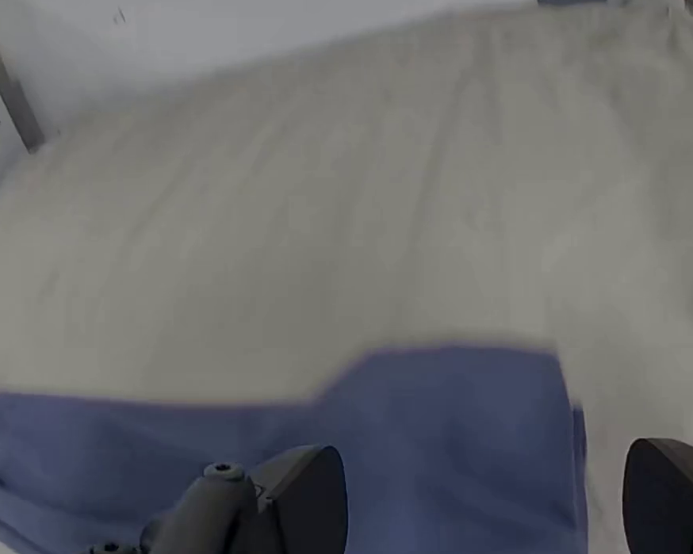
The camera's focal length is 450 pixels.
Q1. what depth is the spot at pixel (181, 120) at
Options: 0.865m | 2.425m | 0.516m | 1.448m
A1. 0.865m

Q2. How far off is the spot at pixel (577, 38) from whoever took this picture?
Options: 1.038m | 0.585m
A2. 0.585m

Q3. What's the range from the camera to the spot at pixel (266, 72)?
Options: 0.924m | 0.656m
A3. 0.924m

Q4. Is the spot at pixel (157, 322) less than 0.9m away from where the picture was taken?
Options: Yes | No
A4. Yes

